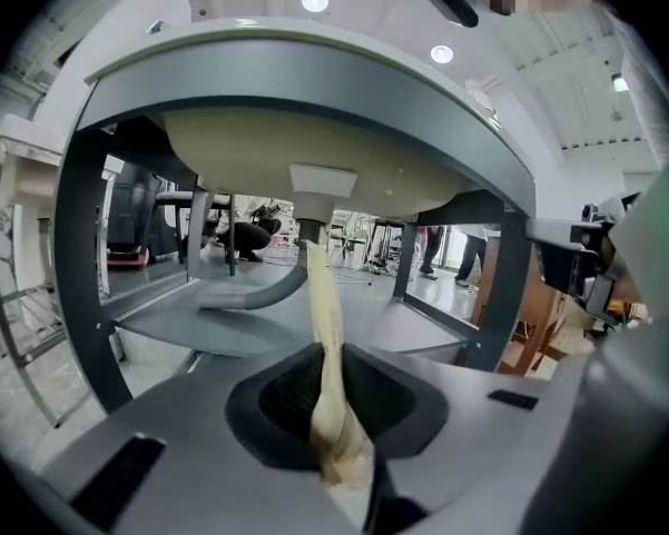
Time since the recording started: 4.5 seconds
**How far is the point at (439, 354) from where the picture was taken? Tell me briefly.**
25.1 centimetres or so.

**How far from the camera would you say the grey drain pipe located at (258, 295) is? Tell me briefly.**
About 27.0 centimetres from the camera.

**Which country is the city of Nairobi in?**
Kenya

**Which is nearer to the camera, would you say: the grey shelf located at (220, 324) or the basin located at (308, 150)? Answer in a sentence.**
The basin is nearer the lens.

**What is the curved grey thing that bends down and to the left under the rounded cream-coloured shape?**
It is a drain pipe coming from the underside of a basin.

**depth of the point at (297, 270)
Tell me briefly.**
About 28.3 centimetres from the camera.

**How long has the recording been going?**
4.5 seconds

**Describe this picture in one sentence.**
A wide-angle view from a gripper looks under a sink on a grey frame, with a drain pipe and a lower shelf, in a bright room with people in the background.

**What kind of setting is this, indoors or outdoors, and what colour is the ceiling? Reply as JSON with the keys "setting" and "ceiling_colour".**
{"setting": "indoors", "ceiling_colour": "white"}

